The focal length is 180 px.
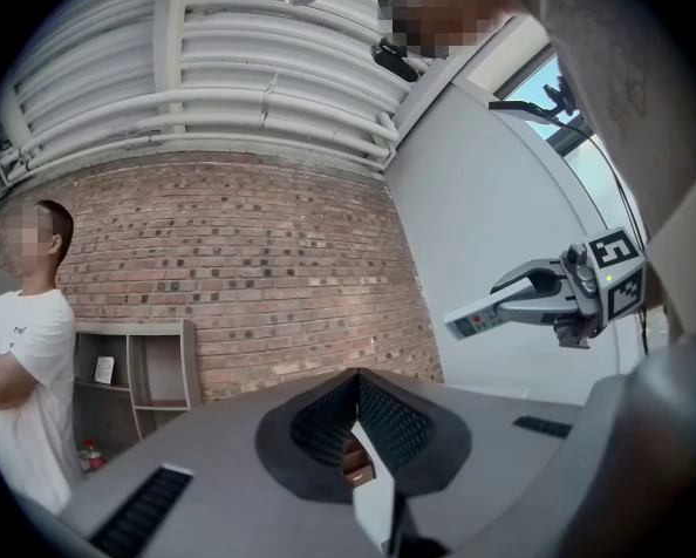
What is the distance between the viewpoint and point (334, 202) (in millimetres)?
1242

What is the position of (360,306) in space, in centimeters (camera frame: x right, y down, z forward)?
(7.1, 16.1, 101.9)

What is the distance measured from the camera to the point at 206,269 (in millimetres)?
743

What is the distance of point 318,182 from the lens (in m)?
1.255

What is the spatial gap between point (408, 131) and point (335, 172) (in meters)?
0.857

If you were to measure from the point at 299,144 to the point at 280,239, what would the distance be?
80.8 cm

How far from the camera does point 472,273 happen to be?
3.145 ft

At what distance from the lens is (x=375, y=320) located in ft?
3.368

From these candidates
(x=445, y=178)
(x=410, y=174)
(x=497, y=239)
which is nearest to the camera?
(x=497, y=239)

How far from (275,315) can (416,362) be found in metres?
0.901

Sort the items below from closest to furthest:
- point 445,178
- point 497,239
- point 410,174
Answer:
point 497,239 < point 445,178 < point 410,174

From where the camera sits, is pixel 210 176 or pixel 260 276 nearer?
pixel 260 276

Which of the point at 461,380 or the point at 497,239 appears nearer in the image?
the point at 497,239

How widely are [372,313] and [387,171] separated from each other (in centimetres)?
147.0

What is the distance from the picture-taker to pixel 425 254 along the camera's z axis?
4.200 feet

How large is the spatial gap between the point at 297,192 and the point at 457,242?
1141 millimetres

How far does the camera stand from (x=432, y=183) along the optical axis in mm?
1199

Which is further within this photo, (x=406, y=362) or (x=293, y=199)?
(x=293, y=199)

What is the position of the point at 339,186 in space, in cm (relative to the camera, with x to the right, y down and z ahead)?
(-7.3, -74.0, 132.9)

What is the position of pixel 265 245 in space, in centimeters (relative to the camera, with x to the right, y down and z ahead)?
(-45.2, -18.3, 91.3)

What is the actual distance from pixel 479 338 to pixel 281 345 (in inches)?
44.23

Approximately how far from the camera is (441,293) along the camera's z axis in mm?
1161

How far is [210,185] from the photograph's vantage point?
0.887 m
